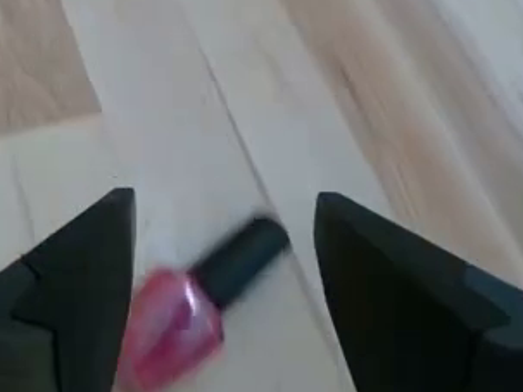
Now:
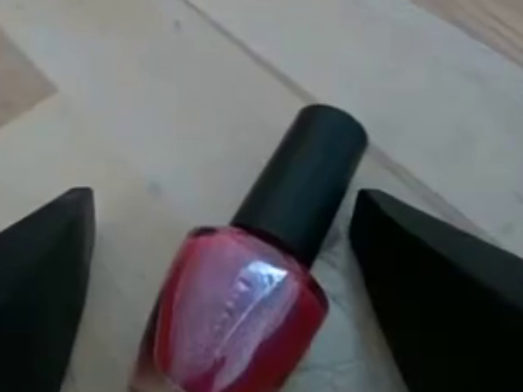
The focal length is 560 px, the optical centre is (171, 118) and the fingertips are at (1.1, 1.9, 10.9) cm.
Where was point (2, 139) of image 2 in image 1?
[52, 135]
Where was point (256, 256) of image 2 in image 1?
[194, 297]
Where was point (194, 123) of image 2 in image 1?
[186, 183]
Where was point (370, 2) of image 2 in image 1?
[335, 145]
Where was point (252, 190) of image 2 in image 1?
[206, 256]
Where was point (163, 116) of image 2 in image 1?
[167, 168]
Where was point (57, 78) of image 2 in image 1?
[103, 101]
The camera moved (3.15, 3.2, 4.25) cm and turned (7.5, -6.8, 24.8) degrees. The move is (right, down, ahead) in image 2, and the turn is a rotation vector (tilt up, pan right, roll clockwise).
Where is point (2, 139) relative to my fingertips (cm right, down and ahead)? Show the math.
Same point in image 1: (52, 135)
Lens distortion: small
With the camera's turn undone = (52, 135) rotated by (-7.5, 6.8, -24.8) degrees = (150, 241)
Parallax in x = 150 - 2 = 148 px
Pixels from centre = 150 - 171 = -21 px
Depth = (focal length · move right - pixels from centre · move ahead) / parallax = (560 · 3.15 - (-21) · 4.25) / 148 = (1764 - (-89.25)) / 148 = 1853.25 / 148 = 12.5 cm
Right of the camera = (x - centre x) · depth / focal length = (2 - 171) · 12.5 / 560 = -3.8 cm
Down from the camera = (y - centre y) · depth / focal length = (139 - 118) · 12.5 / 560 = 0.5 cm
From the fingertips = (right, down, depth) - fingertips = (-3.8, 0.5, 12.5) - (1.1, 1.9, 10.9) = (-4.9, -1.4, 1.6) cm
Between the fingers? no
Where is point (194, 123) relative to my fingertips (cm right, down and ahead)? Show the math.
Same point in image 1: (186, 183)
Lens distortion: small
With the camera's turn undone = (186, 183) rotated by (-7.5, 6.8, -24.8) degrees = (295, 231)
Parallax in y = 231 - 123 = 108 px
Pixels from centre = 231 - 118 = 113 px
Depth = (focal length · move down - pixels from centre · move ahead) / parallax = (560 · 3.2 - 113 · 4.25) / 108 = (1792 - 480.25) / 108 = 1311.75 / 108 = 12.1 cm
Right of the camera = (x - centre x) · depth / focal length = (194 - 171) · 12.1 / 560 = 0.5 cm
Down from the camera = (y - centre y) · depth / focal length = (123 - 118) · 12.1 / 560 = 0.1 cm
From the fingertips = (right, down, depth) - fingertips = (0.5, 0.1, 12.1) - (1.1, 1.9, 10.9) = (-0.6, -1.8, 1.2) cm
Between the fingers? no
